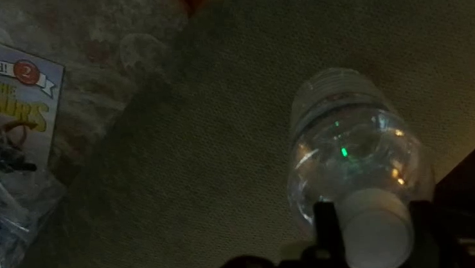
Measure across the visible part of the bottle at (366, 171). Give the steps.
Real size: about 6.4 cm
Edge pixels: (290, 168), (432, 174)
Apparent size = sqrt((432 - 290)^2 + (174 - 168)^2) = 142 px
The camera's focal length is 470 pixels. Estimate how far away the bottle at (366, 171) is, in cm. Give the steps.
Distance from the camera = focal length * real size / apparent size = 470 * 6.4 / 142 = 21.2 cm
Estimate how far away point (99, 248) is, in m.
0.423
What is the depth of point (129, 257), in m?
0.419
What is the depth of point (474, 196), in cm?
49.6
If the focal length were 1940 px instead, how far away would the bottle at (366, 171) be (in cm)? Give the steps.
Distance from the camera = focal length * real size / apparent size = 1940 * 6.4 / 142 = 87.4 cm
